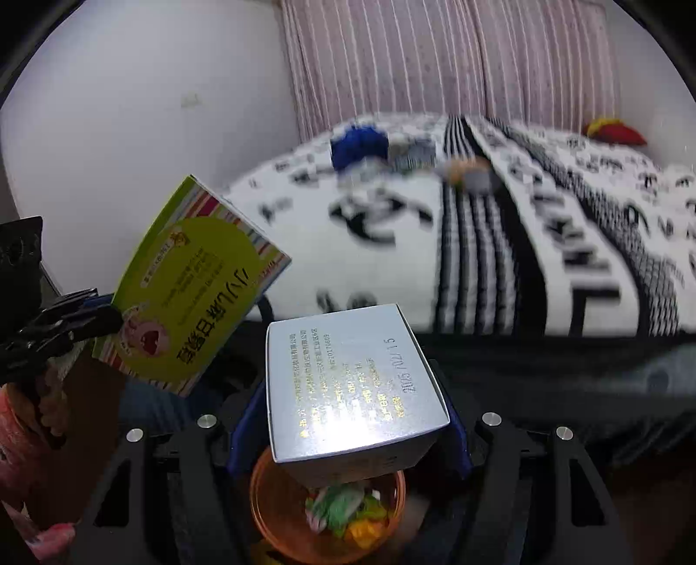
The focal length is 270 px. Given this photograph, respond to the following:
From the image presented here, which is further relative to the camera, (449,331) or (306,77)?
(306,77)

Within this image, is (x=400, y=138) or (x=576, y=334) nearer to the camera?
(x=576, y=334)

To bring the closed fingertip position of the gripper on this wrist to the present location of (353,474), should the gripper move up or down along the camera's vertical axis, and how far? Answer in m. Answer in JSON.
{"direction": "down", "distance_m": 0.036}

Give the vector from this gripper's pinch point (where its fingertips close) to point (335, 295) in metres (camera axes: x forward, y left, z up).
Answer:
(0.120, 0.015, 0.043)

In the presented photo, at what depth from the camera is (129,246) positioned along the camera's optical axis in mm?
1042

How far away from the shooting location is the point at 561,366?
0.617ft

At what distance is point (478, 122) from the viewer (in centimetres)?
98.6

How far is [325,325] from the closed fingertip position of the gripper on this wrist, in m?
0.04

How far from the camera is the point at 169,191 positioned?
120.2 centimetres

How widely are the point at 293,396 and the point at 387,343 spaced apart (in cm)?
4.1

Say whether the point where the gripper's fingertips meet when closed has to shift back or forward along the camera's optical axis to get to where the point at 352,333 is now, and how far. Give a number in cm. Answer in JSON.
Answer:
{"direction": "back", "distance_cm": 2.3}

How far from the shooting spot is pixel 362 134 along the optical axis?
1.211ft

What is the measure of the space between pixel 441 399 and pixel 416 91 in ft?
8.16

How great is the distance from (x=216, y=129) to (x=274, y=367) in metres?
1.95

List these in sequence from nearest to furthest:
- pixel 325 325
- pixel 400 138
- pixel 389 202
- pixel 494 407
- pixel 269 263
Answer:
1. pixel 325 325
2. pixel 269 263
3. pixel 494 407
4. pixel 389 202
5. pixel 400 138

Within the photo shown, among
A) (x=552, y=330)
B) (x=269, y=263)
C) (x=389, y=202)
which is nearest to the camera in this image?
(x=269, y=263)

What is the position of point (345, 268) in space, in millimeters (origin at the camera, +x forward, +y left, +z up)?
(255, 5, 32)

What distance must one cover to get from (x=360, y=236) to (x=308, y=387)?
0.20 meters

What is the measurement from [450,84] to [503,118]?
0.52m

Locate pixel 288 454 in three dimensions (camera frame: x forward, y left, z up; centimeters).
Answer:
(7.0, 1.9, -4.7)

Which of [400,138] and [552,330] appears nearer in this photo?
[552,330]

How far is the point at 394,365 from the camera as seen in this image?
0.10 metres

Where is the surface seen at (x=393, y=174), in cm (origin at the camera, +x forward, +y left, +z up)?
(38.3, -6.7, 20.0)

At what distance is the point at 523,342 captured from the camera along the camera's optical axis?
0.19 meters

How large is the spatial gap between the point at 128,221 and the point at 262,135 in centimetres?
130.3

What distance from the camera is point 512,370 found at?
0.21 metres

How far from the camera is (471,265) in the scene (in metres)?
0.22
